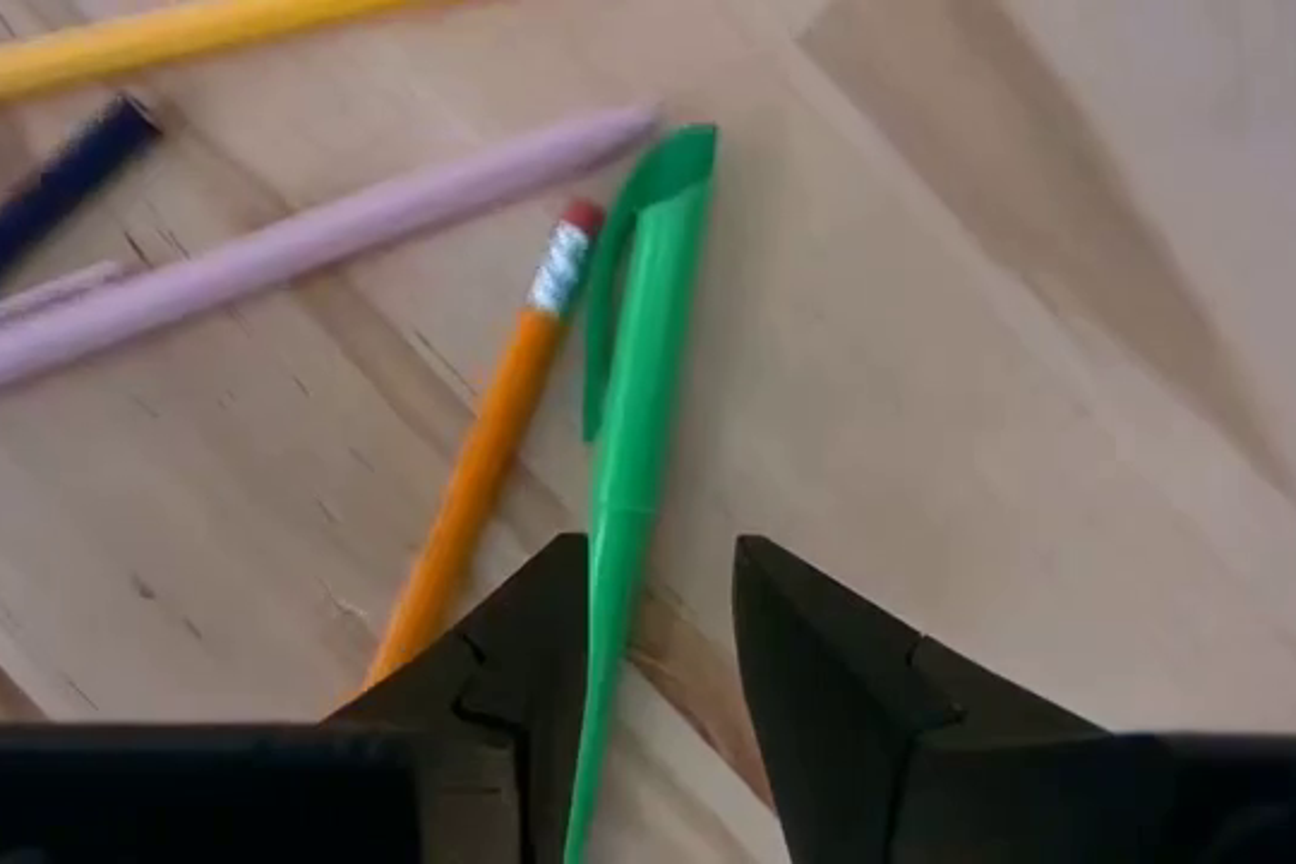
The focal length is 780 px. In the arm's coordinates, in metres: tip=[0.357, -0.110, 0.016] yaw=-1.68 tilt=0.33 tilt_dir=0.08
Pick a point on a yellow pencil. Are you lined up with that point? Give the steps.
Yellow pencil: at (104, 49)
Going straight down, the gripper lands at: (670, 538)
Gap right in the picture ~ -0.100 m
Gap up in the picture ~ 0.088 m
Picture right, in the arm's axes = (cos(yaw), sin(yaw)) = (cos(-1.68), sin(-1.68)) = (-0.109, -0.994)
Picture up, in the arm's axes = (-sin(yaw), cos(yaw)) = (0.994, -0.109)
Move = gap right * picture right + gap up * picture up = -0.100 * (-0.109, -0.994) + 0.088 * (0.994, -0.109) = (0.098, 0.090) m
Goal = tip + move = (0.357, -0.110) + (0.098, 0.090) = (0.455, -0.020) m
Distance to move = sqrt(0.098**2 + 0.090**2) = 0.133 m
Lined up (within 0.02 m)? 0.133 >= 0.02, so no
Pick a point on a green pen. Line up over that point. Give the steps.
Green pen: at (658, 214)
Going straight down, the gripper lands at: (670, 538)
Gap right in the picture ~ -0.002 m
Gap up in the picture ~ 0.055 m
Picture right, in the arm's axes = (cos(yaw), sin(yaw)) = (cos(-1.68), sin(-1.68)) = (-0.109, -0.994)
Picture up, in the arm's axes = (-sin(yaw), cos(yaw)) = (0.994, -0.109)
Move = gap right * picture right + gap up * picture up = -0.002 * (-0.109, -0.994) + 0.055 * (0.994, -0.109) = (0.055, -0.004) m
Goal = tip + move = (0.357, -0.110) + (0.055, -0.004) = (0.412, -0.114) m
Distance to move = sqrt(0.055**2 + (-0.004)**2) = 0.055 m
Lined up to begin with (within 0.02 m)? 0.055 >= 0.02, so no
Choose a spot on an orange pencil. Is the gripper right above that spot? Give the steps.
Orange pencil: at (510, 404)
Going straight down, the gripper lands at: (670, 538)
Gap right in the picture ~ -0.029 m
Gap up in the picture ~ 0.024 m
Picture right, in the arm's axes = (cos(yaw), sin(yaw)) = (cos(-1.68), sin(-1.68)) = (-0.109, -0.994)
Picture up, in the arm's axes = (-sin(yaw), cos(yaw)) = (0.994, -0.109)
Move = gap right * picture right + gap up * picture up = -0.029 * (-0.109, -0.994) + 0.024 * (0.994, -0.109) = (0.027, 0.026) m
Goal = tip + move = (0.357, -0.110) + (0.027, 0.026) = (0.384, -0.084) m
Distance to move = sqrt(0.027**2 + 0.026**2) = 0.037 m
Lined up (within 0.02 m)? 0.037 >= 0.02, so no
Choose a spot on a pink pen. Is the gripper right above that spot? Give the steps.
Pink pen: at (78, 325)
Going straight down, the gripper lands at: (670, 538)
Gap right in the picture ~ -0.107 m
Gap up in the picture ~ 0.039 m
Picture right, in the arm's axes = (cos(yaw), sin(yaw)) = (cos(-1.68), sin(-1.68)) = (-0.109, -0.994)
Picture up, in the arm's axes = (-sin(yaw), cos(yaw)) = (0.994, -0.109)
Move = gap right * picture right + gap up * picture up = -0.107 * (-0.109, -0.994) + 0.039 * (0.994, -0.109) = (0.050, 0.102) m
Goal = tip + move = (0.357, -0.110) + (0.050, 0.102) = (0.407, -0.008) m
Distance to move = sqrt(0.050**2 + 0.102**2) = 0.114 m
Lined up (within 0.02 m)? 0.114 >= 0.02, so no
